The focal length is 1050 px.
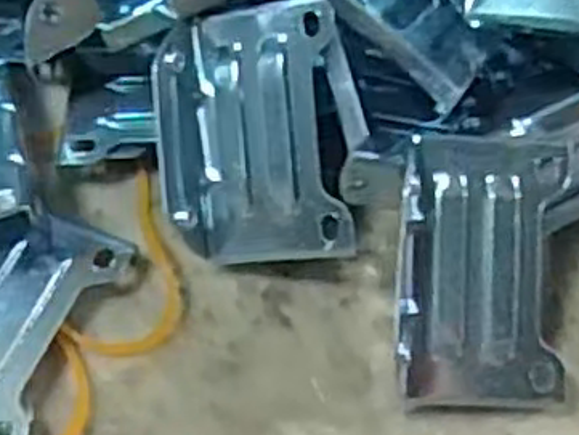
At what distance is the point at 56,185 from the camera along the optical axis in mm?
259

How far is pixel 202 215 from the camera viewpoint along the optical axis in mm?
243

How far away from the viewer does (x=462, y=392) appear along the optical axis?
22.7 centimetres

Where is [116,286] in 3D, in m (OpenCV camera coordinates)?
(-0.040, 0.016, 0.245)

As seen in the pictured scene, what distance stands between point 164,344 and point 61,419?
2.8 centimetres

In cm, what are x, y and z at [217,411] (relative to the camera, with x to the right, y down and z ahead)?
(-1.6, 4.2, 23.2)

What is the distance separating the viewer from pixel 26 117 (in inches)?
10.44

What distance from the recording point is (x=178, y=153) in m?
0.245

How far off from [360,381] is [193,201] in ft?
0.183

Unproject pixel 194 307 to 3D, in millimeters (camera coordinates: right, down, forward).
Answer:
(-22, 21, 243)

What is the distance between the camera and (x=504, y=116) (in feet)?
0.795

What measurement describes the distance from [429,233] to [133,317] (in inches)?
2.75

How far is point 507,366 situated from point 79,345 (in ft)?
0.309

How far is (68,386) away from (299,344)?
0.052 metres

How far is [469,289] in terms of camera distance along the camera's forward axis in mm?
227

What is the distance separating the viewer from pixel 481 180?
0.750 feet

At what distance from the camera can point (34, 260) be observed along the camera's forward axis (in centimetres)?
23.8

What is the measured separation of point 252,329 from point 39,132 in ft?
0.251
